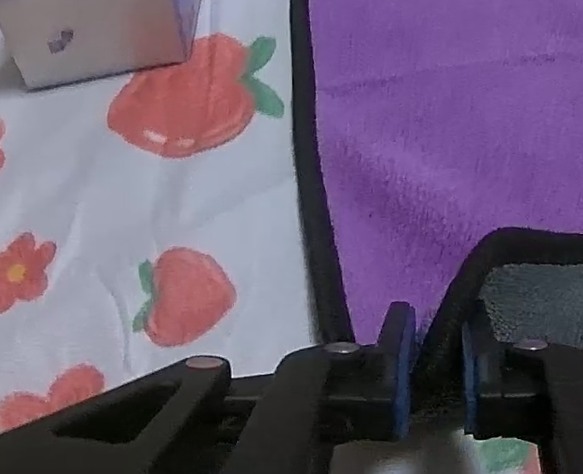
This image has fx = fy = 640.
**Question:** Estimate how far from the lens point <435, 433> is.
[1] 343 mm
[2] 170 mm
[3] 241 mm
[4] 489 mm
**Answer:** 2

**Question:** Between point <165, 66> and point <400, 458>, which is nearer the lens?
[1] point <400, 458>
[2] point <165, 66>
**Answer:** 1

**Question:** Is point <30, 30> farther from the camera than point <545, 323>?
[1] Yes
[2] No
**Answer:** 1

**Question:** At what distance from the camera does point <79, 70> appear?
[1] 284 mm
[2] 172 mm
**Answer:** 1

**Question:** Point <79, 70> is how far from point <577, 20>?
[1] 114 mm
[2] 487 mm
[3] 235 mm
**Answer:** 3

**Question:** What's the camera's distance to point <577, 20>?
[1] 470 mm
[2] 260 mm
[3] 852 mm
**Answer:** 2

